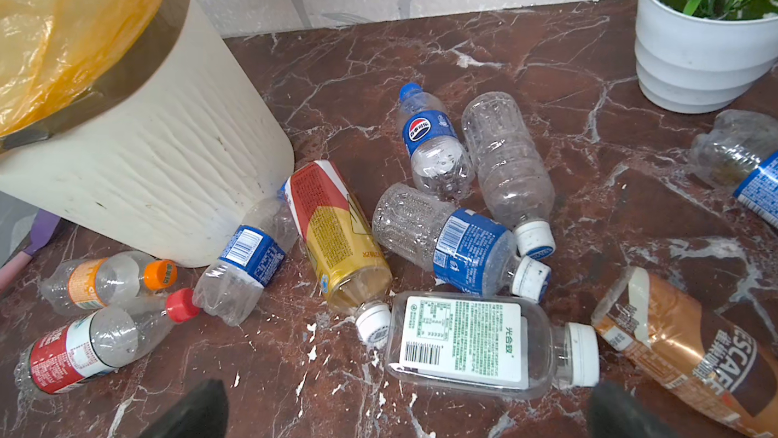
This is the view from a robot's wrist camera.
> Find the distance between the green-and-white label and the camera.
About 29.1 centimeters.
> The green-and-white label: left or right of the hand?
Right.
